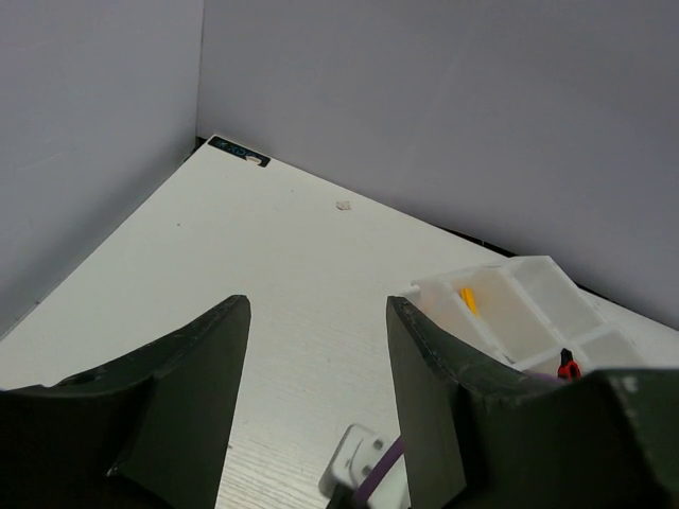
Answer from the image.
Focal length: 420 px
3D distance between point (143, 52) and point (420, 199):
19.5 inches
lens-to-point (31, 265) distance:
18.2 inches
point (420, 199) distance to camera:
30.2 inches
